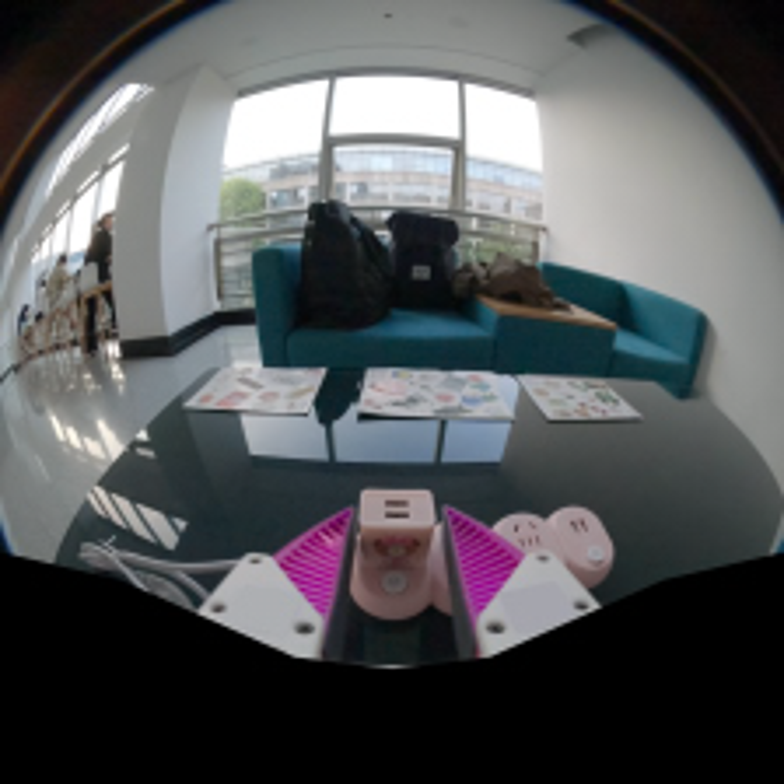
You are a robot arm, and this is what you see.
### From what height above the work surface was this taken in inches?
Approx. 8.1 inches.

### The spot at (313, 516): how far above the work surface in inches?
Approx. 0.0 inches.

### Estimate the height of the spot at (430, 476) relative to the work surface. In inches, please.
Approx. 0.0 inches.

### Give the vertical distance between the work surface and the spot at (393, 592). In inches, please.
Approx. 1.2 inches.

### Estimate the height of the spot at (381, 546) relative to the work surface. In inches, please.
Approx. 2.3 inches.

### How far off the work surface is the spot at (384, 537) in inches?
Approx. 2.7 inches.

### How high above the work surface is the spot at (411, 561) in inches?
Approx. 1.8 inches.

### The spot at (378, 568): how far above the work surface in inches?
Approx. 1.5 inches.

